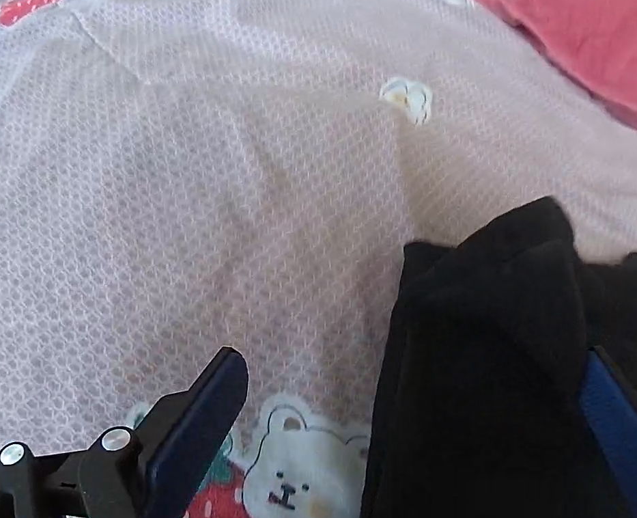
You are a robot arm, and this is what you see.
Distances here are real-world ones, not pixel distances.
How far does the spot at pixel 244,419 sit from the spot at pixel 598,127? About 33.7 centimeters.
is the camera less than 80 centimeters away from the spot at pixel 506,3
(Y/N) Y
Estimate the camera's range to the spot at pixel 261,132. That's 18.4 centimeters.
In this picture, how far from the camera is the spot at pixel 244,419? 12.6 centimeters, roughly.
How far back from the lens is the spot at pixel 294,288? It's about 15.3 centimeters away.
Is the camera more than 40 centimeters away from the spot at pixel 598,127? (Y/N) N
